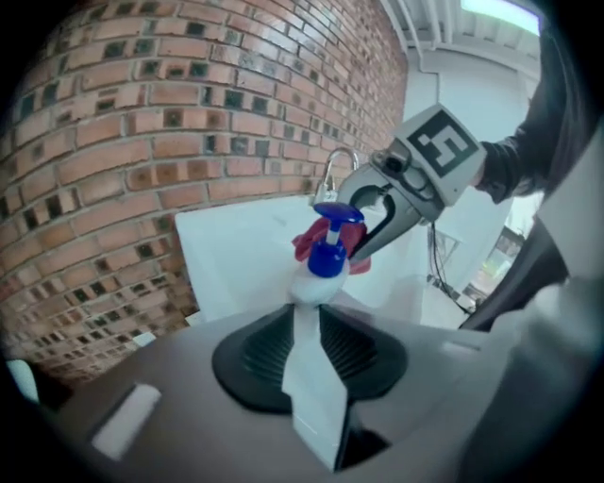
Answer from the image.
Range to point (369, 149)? I'd estimate 85.3 cm.
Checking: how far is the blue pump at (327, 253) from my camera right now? Estimated at 11.7 cm.
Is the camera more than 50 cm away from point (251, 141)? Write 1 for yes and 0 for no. 0
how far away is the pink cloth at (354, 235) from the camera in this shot 14.8 cm, roughly.
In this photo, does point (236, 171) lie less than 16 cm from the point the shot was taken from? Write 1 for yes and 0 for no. 0
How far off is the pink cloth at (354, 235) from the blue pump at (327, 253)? Estimated: 4.9 cm.
